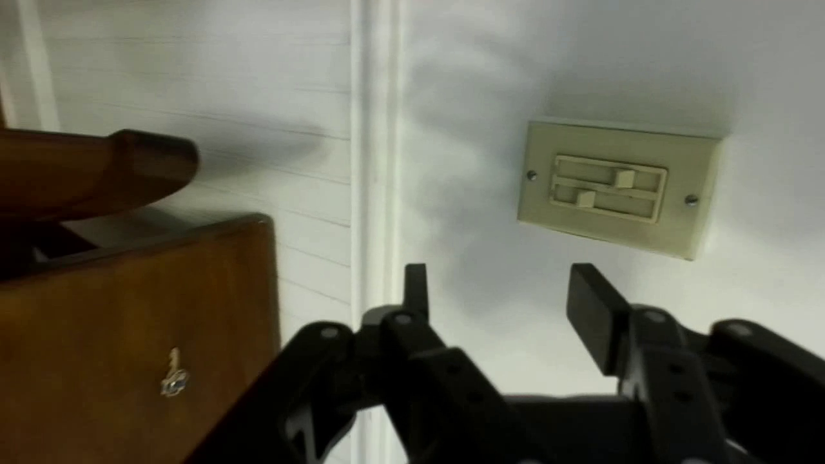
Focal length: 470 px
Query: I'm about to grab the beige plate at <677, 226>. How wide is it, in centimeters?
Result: about 7 cm
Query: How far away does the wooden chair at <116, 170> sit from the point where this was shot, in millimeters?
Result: about 235 mm
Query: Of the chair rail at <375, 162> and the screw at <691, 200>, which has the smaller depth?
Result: the screw
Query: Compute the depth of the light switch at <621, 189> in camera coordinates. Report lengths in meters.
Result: about 0.29 m
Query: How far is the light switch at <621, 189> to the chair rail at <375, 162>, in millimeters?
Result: about 222 mm
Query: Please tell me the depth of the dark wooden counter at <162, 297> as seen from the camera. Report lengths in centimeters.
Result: about 47 cm
